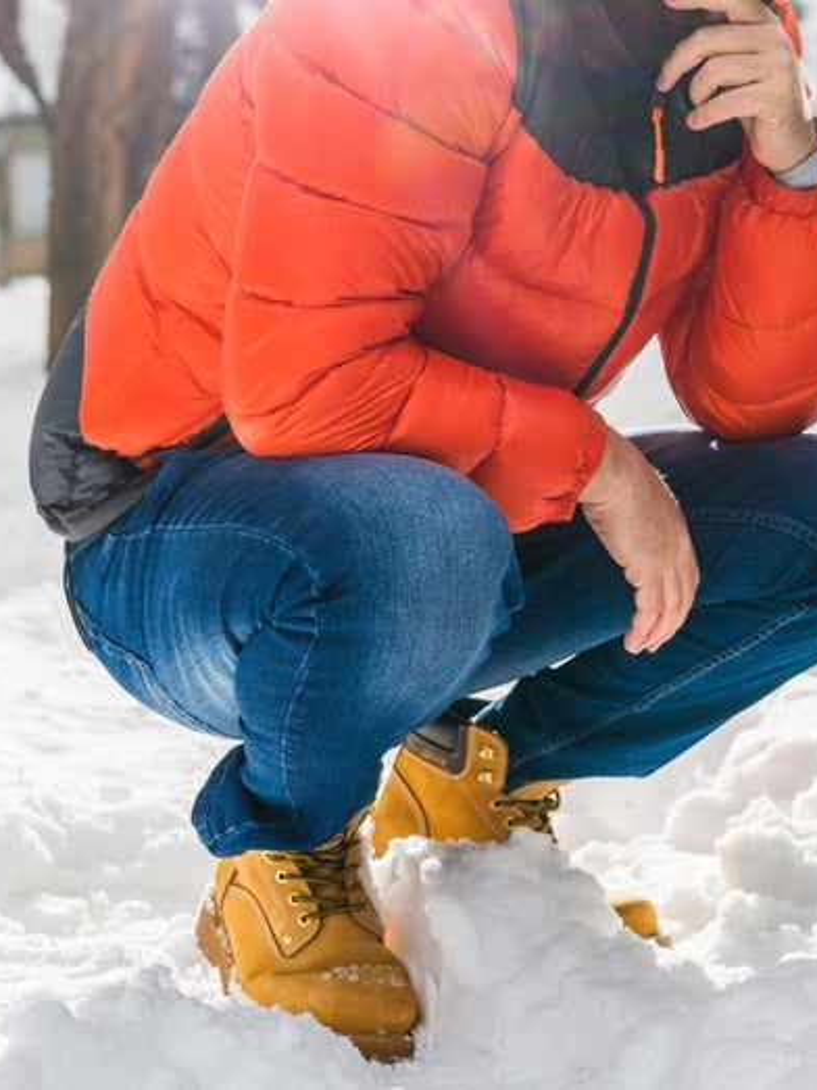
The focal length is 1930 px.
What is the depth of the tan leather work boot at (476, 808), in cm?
227.3
